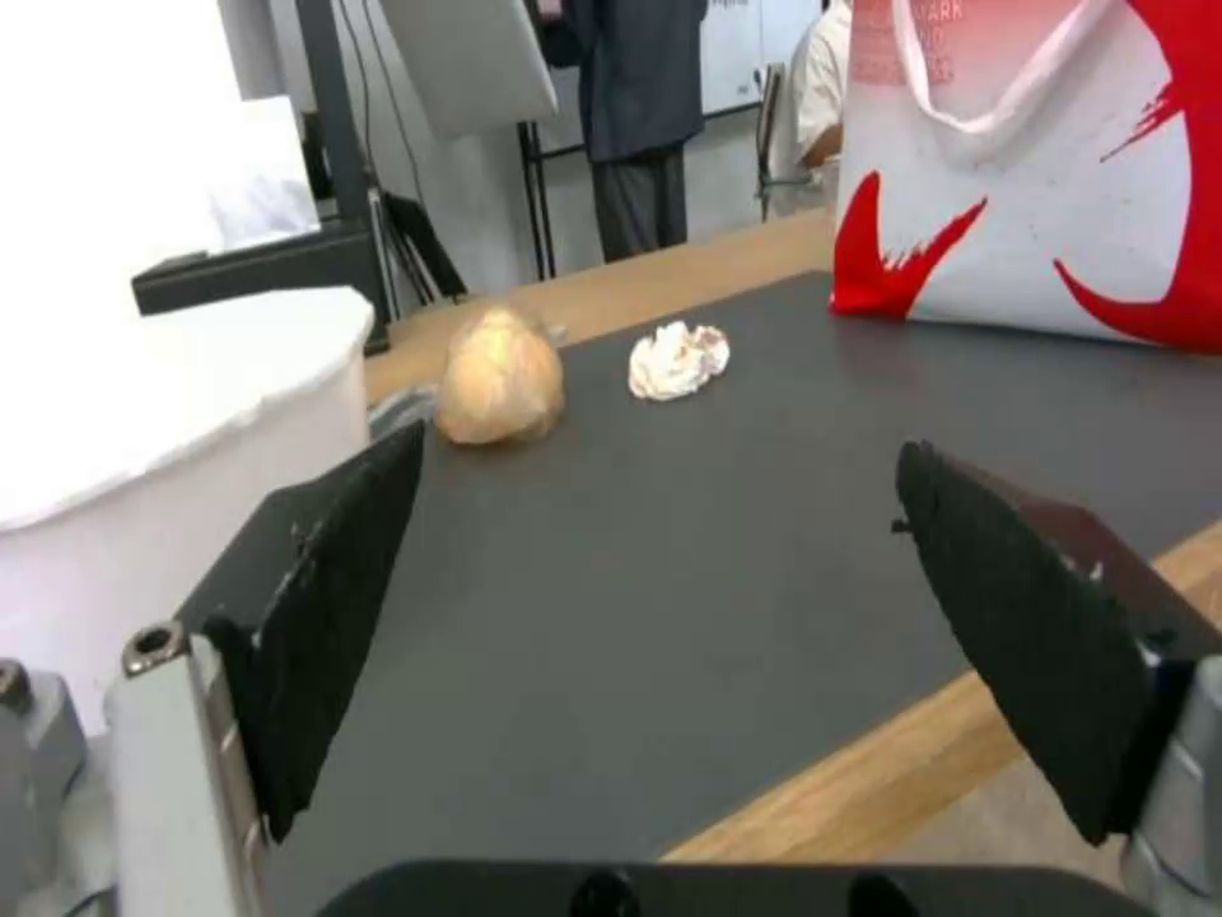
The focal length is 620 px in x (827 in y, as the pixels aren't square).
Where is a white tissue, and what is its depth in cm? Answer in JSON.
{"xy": [672, 361], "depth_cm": 39.6}
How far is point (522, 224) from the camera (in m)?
2.978
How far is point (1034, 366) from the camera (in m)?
0.357
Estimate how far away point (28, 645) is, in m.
0.161
